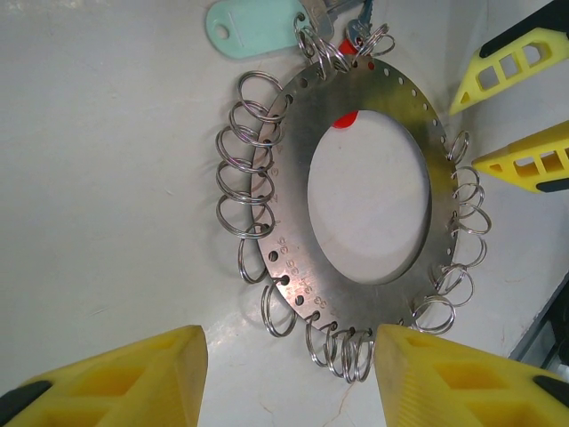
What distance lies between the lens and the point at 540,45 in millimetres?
162

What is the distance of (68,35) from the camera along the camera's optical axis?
108 millimetres

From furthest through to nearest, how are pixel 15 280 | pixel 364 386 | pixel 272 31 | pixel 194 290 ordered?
pixel 364 386 > pixel 272 31 > pixel 194 290 > pixel 15 280

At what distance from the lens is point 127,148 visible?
11.6 cm

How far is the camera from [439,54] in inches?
8.38

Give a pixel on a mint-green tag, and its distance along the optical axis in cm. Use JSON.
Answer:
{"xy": [254, 26], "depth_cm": 14.4}

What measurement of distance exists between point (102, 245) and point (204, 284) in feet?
0.121

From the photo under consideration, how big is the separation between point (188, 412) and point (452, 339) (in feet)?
0.588

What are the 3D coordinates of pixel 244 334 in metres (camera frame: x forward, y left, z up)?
(0.136, 0.016, -0.047)

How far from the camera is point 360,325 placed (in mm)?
166

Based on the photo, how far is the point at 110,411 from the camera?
58 millimetres

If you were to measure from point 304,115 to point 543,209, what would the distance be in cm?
24.3

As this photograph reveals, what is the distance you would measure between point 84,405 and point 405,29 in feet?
0.719

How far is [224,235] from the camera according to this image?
5.25 inches

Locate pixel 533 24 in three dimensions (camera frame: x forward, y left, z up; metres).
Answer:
(0.160, -0.115, 0.087)

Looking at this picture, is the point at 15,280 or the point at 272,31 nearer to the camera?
the point at 15,280

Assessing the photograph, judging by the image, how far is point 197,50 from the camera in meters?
0.130

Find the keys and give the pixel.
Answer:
[324,11]

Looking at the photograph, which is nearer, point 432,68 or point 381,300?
point 381,300
